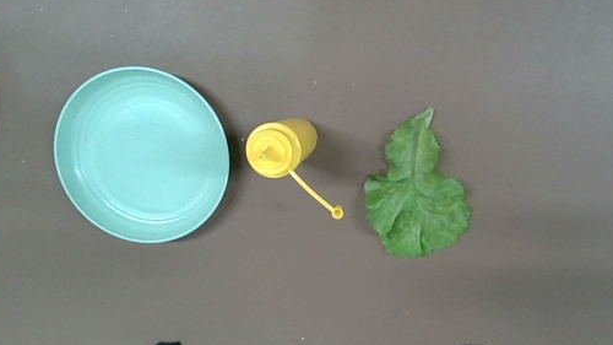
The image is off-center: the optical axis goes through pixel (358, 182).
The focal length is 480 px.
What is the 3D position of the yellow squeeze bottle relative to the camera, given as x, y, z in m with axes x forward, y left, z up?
(0.394, 0.067, 0.032)
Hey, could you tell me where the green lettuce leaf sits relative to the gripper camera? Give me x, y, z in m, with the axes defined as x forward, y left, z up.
(0.546, -0.068, -0.027)
